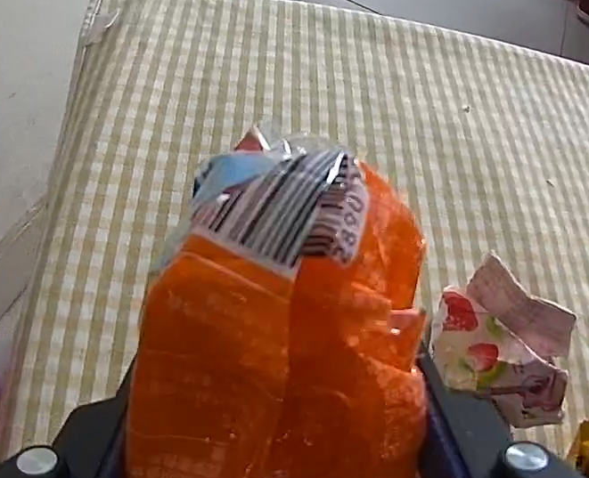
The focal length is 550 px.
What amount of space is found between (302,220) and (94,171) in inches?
7.20

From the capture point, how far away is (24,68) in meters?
0.487

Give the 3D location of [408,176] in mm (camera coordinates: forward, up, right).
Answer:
(280, 32, 59)

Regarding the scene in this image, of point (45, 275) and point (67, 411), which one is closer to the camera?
point (67, 411)

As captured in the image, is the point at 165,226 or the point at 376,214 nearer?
the point at 376,214

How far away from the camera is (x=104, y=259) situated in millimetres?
226

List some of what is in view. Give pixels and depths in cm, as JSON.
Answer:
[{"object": "strawberry wrapper", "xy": [502, 352], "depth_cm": 19.6}, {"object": "orange wrapper", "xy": [288, 388], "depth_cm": 9.0}, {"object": "checked table", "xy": [511, 157], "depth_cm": 30.3}]

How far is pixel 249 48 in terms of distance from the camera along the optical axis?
312 mm

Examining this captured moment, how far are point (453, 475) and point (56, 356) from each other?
0.169 m

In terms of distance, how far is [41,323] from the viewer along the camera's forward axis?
0.204 metres

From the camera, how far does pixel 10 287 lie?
2.095ft

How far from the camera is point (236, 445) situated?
86mm

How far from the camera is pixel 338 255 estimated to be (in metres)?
0.092

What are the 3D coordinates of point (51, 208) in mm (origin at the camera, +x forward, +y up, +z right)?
(238, 13, -113)

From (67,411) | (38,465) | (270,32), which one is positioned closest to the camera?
(38,465)

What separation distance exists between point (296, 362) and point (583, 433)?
17.9 cm

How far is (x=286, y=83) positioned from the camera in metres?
0.301

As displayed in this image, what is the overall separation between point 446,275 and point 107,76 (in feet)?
0.679
